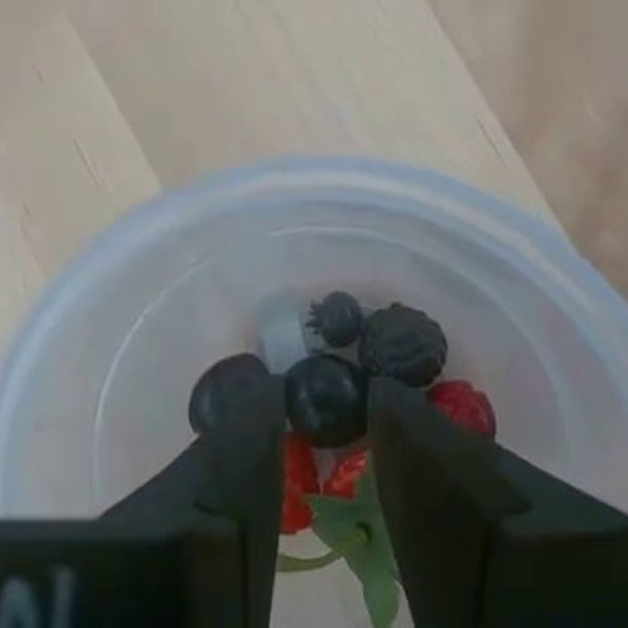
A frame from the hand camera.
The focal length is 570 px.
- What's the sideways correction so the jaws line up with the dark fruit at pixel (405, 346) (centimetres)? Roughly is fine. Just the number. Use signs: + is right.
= +2
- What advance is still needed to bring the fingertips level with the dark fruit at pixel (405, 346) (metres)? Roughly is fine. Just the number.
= 0.03
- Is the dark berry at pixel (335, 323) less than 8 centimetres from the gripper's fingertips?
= Yes
